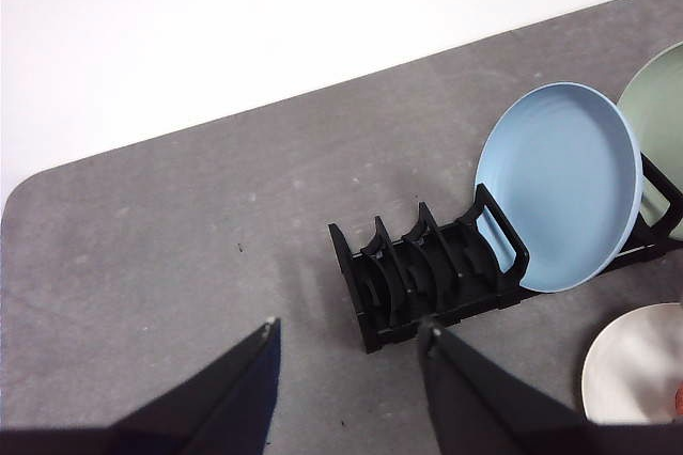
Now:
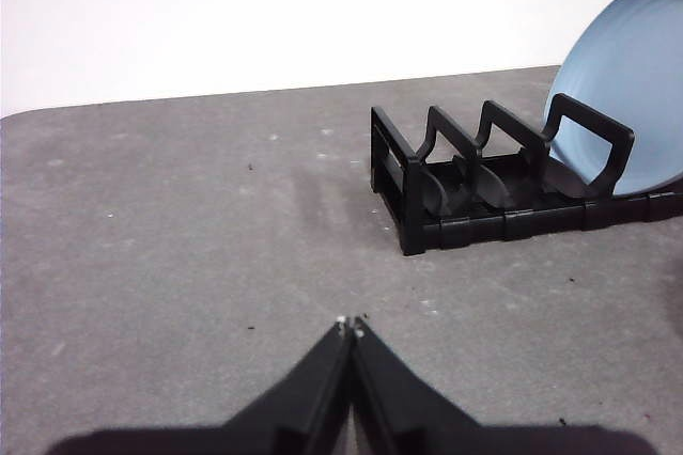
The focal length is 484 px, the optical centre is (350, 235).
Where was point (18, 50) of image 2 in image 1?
[4, 130]
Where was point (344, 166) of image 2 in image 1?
[316, 236]
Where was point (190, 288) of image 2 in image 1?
hidden
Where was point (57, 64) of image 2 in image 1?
[41, 133]
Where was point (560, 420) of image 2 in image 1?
out of view
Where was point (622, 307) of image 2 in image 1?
hidden
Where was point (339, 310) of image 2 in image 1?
[324, 419]
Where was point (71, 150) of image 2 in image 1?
[88, 238]
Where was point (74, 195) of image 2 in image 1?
[111, 305]
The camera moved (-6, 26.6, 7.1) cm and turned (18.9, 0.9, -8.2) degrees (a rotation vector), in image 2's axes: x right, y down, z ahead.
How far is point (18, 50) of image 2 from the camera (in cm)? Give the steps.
Match in image 1: (4, 130)
Lens distortion: small
Without the rotation = (4, 130) rotated by (-18.9, -0.9, 8.2) degrees = (11, 243)
Disparity in y = 243 − 50 = 193 px
Pixels from centre = 243 − 235 = 8 px
Depth = (focal length × move down − pixels from centre × move ahead) ÷ disparity = (484 × 26.6 − 8 × 7.1) ÷ 193 = (12874.4 − 56.8) ÷ 193 = 12817.6 ÷ 193 = 66.4 cm
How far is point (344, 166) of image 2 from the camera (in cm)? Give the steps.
Match in image 1: (316, 236)
Lens distortion: small
Without the rotation = (316, 236) rotated by (-18.9, -0.9, 8.2) degrees = (294, 395)
Disparity in y = 395 − 166 = 229 px
Pixels from centre = 395 − 235 = 160 px
Depth = (focal length × move down − pixels from centre × move ahead) ÷ disparity = (484 × 26.6 − 160 × 7.1) ÷ 229 = (12874.4 − 1136) ÷ 229 = 11738.4 ÷ 229 = 51.3 cm
